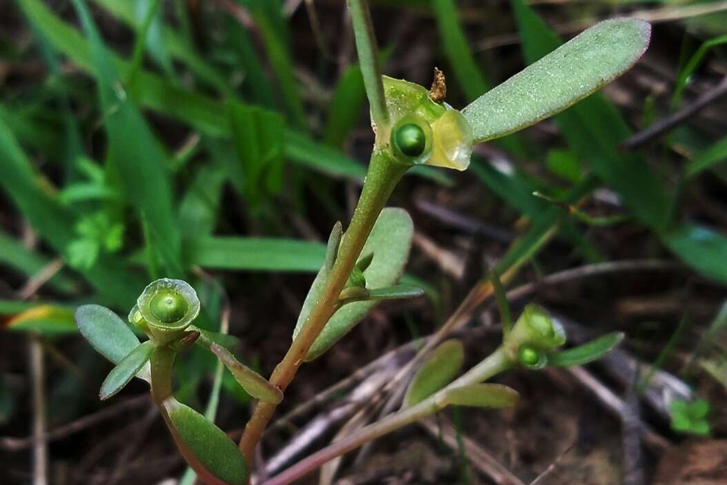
1. Report the point-to-point distance between the fleshy leaf at column 361, row 28 and the green stem at column 332, row 286.
(1) 6 centimeters
(2) 2 centimeters
(3) 4 centimeters
(4) 1 centimeter
(2) 2 centimeters
2. Camera-to-small seed pod at column 425, row 128 range?
(1) 15 centimeters
(2) 2 centimeters
(3) 8 centimeters
(4) 4 centimeters
(3) 8 centimeters
3. Distance of the small green seedling at column 363, row 271 from the lens?
(1) 43 centimeters
(2) 9 centimeters
(3) 20 centimeters
(2) 9 centimeters
4. Distance of the green stem at column 332, row 286 from the lens?
(1) 9 centimeters
(2) 17 centimeters
(3) 5 centimeters
(4) 3 centimeters
(1) 9 centimeters
5. How much deeper does the surface at column 257, row 255 sit in the image than the fleshy leaf at column 361, row 28?
(1) 4 centimeters
(2) 6 centimeters
(2) 6 centimeters
6. 10 centimeters: is the surface at column 47, row 127 farther than that from the camera?
(1) No
(2) Yes
(2) Yes
7. For this image, determine the depth of the surface at column 571, row 394.
(1) 13 centimeters
(2) 24 centimeters
(3) 7 centimeters
(1) 13 centimeters
8. In this image, is the surface at column 630, row 398 over 30 centimeters away from the camera?
(1) Yes
(2) No
(2) No
